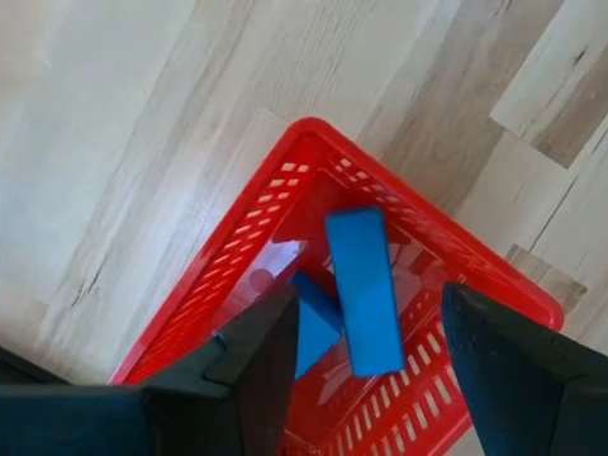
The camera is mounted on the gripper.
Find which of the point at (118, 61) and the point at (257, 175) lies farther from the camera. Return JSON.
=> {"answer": "point at (118, 61)"}
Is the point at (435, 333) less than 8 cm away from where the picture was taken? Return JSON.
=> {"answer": false}
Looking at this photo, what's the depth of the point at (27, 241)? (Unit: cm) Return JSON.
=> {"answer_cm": 20.0}
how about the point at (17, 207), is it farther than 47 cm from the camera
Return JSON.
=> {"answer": false}
